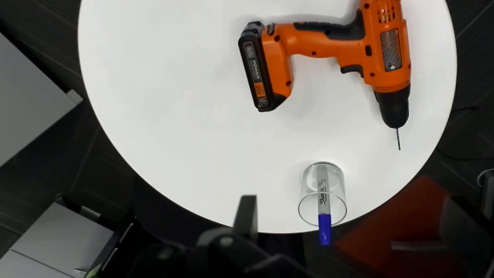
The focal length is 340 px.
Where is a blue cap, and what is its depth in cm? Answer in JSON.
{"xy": [323, 216], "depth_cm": 57.8}
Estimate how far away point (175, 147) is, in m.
0.645
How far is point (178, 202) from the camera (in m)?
0.725
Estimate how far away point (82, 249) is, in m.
1.586
